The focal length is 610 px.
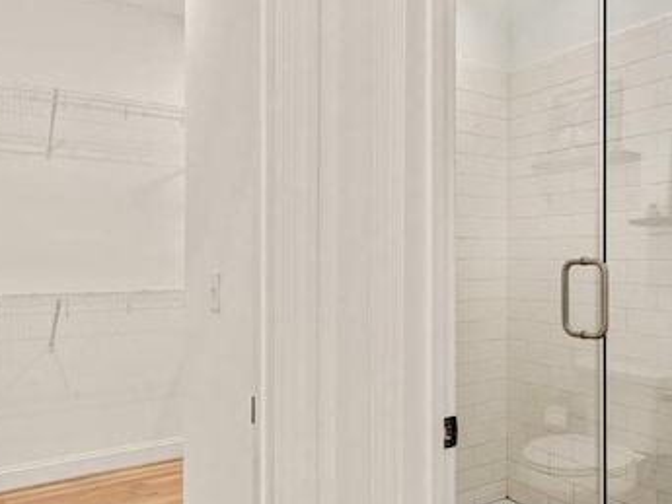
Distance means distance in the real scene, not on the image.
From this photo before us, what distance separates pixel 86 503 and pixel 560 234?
2489 millimetres

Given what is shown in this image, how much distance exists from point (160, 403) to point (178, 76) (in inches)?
74.0

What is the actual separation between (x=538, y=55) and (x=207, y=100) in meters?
1.27

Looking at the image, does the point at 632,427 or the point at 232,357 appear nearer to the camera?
the point at 232,357

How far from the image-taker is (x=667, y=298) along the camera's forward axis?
208cm

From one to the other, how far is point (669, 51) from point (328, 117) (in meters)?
1.54

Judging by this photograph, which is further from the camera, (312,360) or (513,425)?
(513,425)

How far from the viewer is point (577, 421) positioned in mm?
2074

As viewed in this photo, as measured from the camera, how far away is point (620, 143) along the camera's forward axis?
2.06 meters

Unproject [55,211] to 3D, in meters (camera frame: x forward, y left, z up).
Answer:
(3.21, 1.46, 0.21)

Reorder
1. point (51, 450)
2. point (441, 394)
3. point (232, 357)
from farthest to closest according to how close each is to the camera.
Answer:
point (51, 450) → point (232, 357) → point (441, 394)

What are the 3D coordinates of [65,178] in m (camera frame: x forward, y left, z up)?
(3.23, 1.42, 0.38)

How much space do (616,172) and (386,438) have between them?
1419 millimetres

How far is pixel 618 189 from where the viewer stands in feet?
6.64

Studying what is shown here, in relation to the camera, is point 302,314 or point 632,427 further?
point 632,427

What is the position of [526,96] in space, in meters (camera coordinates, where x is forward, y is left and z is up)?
(2.34, -0.73, 0.59)

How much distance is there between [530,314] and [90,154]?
2.41 metres

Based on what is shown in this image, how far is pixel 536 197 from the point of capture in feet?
7.49

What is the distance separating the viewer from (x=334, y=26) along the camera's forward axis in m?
1.12

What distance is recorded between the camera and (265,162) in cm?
123

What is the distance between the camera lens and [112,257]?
11.1 ft

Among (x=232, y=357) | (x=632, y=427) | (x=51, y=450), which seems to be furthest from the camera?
(x=51, y=450)

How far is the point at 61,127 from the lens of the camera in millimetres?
3217
